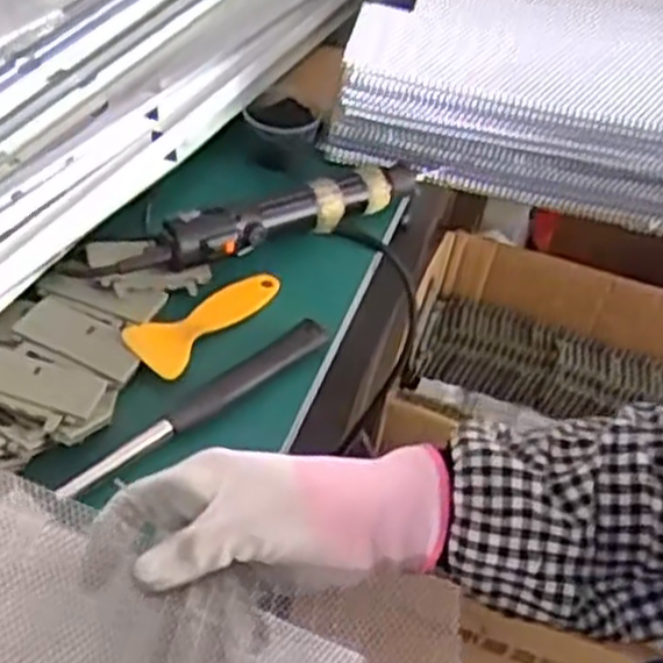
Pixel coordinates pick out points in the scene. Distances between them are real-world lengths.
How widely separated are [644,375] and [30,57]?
612 millimetres

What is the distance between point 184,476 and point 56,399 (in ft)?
0.427

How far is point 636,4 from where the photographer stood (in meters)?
0.777

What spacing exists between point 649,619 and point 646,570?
30 millimetres

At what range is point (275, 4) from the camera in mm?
801

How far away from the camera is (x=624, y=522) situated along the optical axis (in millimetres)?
459

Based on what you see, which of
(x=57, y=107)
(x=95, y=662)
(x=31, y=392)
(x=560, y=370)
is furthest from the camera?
(x=560, y=370)

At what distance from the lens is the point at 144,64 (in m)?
0.712

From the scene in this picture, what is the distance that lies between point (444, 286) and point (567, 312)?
0.394 ft

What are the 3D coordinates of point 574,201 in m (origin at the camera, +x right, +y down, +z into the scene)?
(0.191, -0.103, 0.756)

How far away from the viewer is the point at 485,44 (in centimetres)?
83.4

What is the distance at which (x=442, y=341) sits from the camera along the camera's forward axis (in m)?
0.922

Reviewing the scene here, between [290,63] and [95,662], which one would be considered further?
[290,63]

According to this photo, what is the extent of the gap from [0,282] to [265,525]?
27.4 centimetres

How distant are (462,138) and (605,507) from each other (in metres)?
0.360

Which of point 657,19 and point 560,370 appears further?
point 560,370

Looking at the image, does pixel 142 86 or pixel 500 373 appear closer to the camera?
pixel 142 86

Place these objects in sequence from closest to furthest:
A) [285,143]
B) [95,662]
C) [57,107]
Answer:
1. [95,662]
2. [57,107]
3. [285,143]

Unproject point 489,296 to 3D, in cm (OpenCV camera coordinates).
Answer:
(15.4, -3.5, 92.9)

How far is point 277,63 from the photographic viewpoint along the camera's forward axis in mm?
784

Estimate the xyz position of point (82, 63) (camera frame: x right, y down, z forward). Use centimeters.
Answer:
(-19.8, -21.3, 71.0)

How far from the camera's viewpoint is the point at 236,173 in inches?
30.17

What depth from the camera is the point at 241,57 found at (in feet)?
2.479
